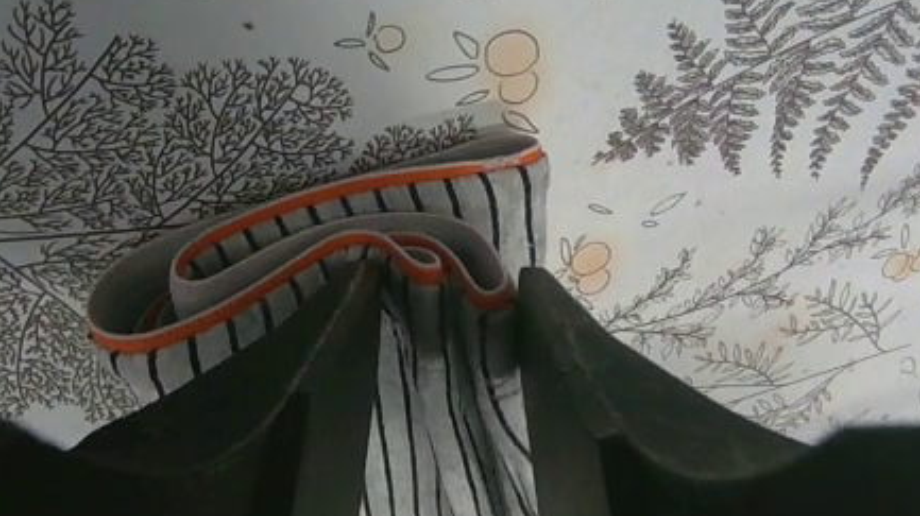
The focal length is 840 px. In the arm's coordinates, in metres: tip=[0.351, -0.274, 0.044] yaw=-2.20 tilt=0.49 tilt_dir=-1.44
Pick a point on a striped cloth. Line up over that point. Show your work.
Striped cloth: pixel (443, 444)
Where the gripper would land: (445, 282)
Offset right in the picture ~ -0.003 m
Offset up in the picture ~ -0.037 m
Picture right, in the arm's axes = (cos(yaw), sin(yaw)) = (cos(-2.20), sin(-2.20)) = (-0.589, -0.808)
Picture up, in the arm's axes = (-sin(yaw), cos(yaw)) = (0.808, -0.589)
Move = offset right * picture right + offset up * picture up = -0.003 * (-0.589, -0.808) + (-0.037) * (0.808, -0.589) = (-0.028, 0.024) m
New position = tip + move = (0.351, -0.274) + (-0.028, 0.024) = (0.323, -0.250) m
Distance to move = sqrt((-0.028)**2 + 0.024**2) = 0.037 m
Lined up to begin with (within 0.02 m)? 0.037 >= 0.02, so no
